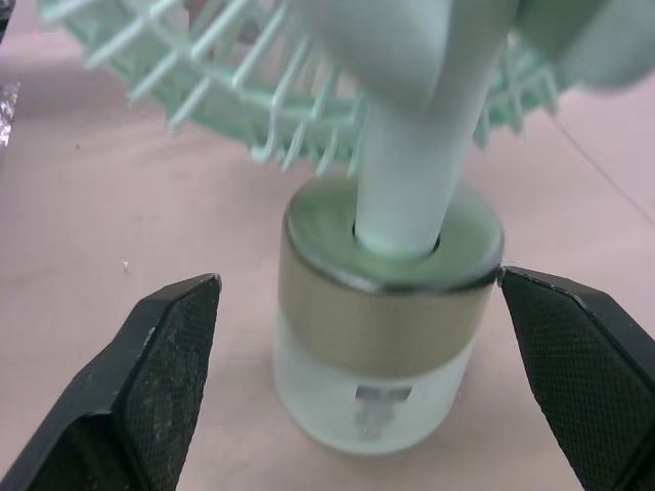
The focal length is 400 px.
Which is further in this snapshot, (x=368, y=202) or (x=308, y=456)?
(x=308, y=456)

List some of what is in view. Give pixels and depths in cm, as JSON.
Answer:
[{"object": "fan", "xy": [403, 153], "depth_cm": 7.2}, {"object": "table", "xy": [113, 215], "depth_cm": 22.2}]

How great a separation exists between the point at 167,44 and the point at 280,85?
0.02m

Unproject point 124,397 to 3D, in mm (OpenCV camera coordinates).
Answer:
(-29, 21, 56)

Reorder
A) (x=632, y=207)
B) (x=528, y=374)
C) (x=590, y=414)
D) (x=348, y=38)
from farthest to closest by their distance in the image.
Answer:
(x=632, y=207)
(x=528, y=374)
(x=590, y=414)
(x=348, y=38)

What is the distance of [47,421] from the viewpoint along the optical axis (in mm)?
55

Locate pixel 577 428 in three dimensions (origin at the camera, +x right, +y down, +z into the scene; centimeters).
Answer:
(4.3, 3.2, 7.0)

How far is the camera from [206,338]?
0.09 meters

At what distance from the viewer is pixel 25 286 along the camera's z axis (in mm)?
195

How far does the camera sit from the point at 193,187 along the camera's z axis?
233 mm

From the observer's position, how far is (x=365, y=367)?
0.357ft

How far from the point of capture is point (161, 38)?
0.220 ft

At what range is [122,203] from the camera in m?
0.23

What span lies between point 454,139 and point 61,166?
0.844 ft

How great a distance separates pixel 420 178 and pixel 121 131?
250mm

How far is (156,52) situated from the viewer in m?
0.07

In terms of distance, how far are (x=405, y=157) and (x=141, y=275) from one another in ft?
0.55
